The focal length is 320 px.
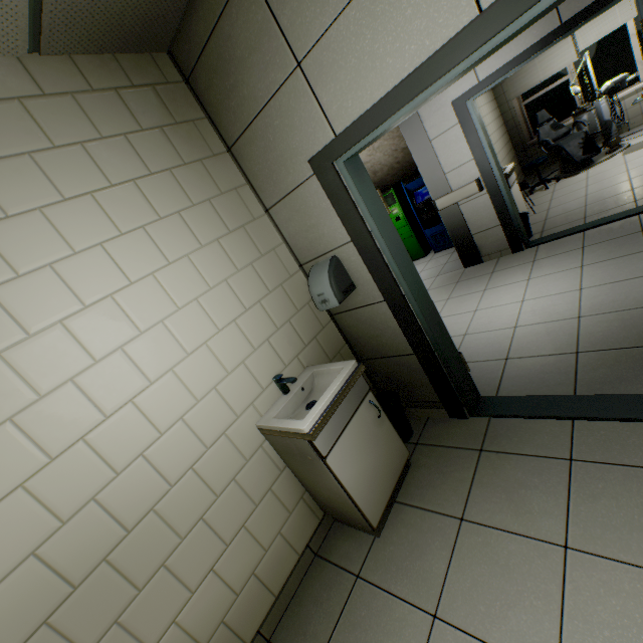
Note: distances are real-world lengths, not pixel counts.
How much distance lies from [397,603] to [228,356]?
1.65 meters

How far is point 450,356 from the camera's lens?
7.78ft

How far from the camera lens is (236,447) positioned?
1.98 meters

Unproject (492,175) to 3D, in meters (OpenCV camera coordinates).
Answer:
(2.26, -1.93, 4.24)

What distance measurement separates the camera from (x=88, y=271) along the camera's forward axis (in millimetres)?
1636

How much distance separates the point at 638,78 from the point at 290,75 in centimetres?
871

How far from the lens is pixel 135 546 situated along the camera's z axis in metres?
1.56

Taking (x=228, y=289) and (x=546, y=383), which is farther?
(x=546, y=383)

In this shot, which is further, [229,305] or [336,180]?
[229,305]

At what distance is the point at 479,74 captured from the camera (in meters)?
3.78

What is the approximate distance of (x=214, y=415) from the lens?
193 centimetres

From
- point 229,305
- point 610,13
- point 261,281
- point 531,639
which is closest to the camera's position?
point 531,639

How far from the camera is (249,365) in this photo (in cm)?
215

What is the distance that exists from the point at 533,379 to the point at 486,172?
3.05 m

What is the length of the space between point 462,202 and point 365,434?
3.96m

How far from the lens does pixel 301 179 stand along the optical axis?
213 centimetres

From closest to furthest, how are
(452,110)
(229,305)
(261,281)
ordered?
(229,305), (261,281), (452,110)

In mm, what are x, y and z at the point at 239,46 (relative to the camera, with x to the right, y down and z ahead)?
(-475, -1593, 1864)

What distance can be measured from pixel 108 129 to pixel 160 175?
13.0 inches

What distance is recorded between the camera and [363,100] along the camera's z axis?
5.47 ft

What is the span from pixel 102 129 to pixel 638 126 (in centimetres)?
963

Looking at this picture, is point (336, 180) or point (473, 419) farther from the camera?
point (473, 419)

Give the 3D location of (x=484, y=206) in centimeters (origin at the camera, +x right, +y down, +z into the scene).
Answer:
(230, -162, 452)
